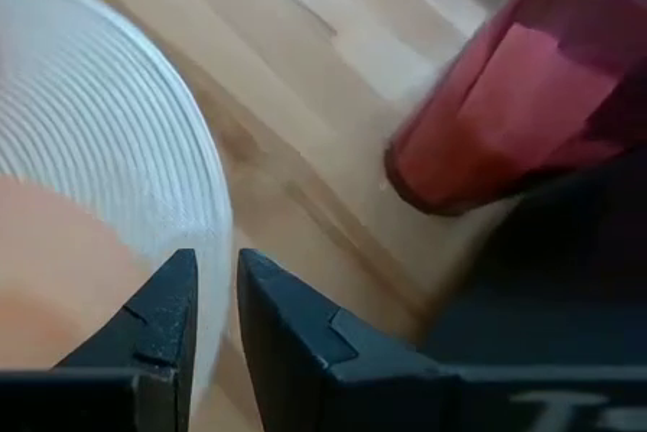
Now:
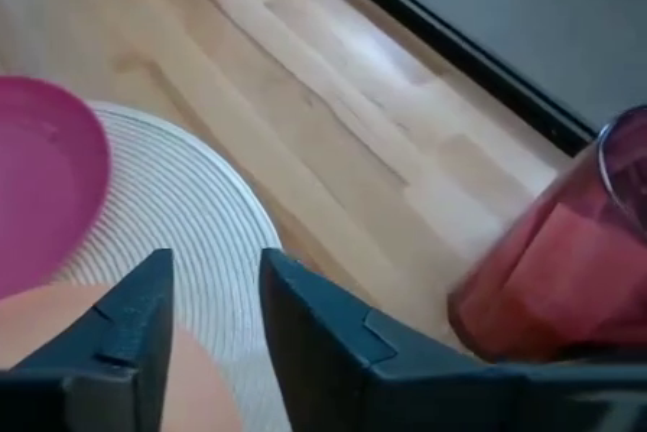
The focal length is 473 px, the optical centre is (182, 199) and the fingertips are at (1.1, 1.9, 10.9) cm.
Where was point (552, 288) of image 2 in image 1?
[508, 116]
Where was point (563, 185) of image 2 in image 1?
out of view
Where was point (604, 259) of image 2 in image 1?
[564, 82]
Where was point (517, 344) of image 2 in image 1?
[465, 184]
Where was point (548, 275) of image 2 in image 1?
[503, 102]
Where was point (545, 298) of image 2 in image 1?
[501, 127]
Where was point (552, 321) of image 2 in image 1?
[508, 150]
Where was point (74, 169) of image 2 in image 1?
out of view
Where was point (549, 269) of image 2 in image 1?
[504, 96]
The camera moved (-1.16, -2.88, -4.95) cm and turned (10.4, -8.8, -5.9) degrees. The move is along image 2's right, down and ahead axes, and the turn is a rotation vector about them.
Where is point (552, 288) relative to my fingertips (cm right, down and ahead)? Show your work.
Match in image 1: (508, 116)
Lens distortion: small
Corrected for the turn = (508, 116) rotated by (-10.4, 8.8, 5.9) degrees = (628, 240)
Shift in x = 628 − 552 = 76 px
Pixels from centre = 628 − 182 = 446 px
Depth = (focal length × move right − pixels from centre × move ahead) ÷ shift = (473 × (-1.16) − 446 × (-4.95)) ÷ 76 = (-548.68 − (-2207.7)) ÷ 76 = 1659.02 ÷ 76 = 21.8 cm
Right of the camera ≈ 17.3 cm
Down from the camera ≈ 4.2 cm
From the fingertips = (right, down, depth) − fingertips = (17.3, 4.2, 21.8) − (1.1, 1.9, 10.9) = (16.2, 2.3, 10.9) cm
Between the fingers? no
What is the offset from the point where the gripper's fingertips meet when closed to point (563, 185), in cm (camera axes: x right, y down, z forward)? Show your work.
Match in image 1: out of view, so can't triangulate
Estimated depth ≈ 20.7 cm
Right of the camera ≈ 16.9 cm
Down from the camera ≈ -0.6 cm
From the fingertips = (right, down, depth) − fingertips = (16.9, -0.6, 20.7) − (1.1, 1.9, 10.9) = (15.8, -2.5, 9.8) cm
Between the fingers? no
